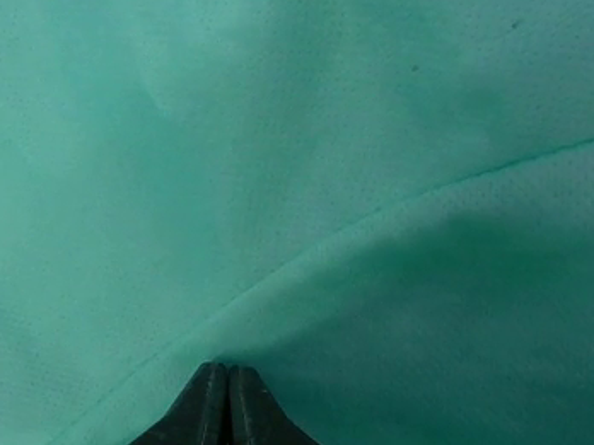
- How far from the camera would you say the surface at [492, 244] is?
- 13.1 centimeters
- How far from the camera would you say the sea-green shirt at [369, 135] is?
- 13.7 centimeters
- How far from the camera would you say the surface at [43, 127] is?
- 15.5 centimeters
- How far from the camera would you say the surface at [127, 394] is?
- 14.9 centimeters
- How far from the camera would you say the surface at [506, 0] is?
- 12.8 centimeters
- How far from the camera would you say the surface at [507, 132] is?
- 13.0 centimeters
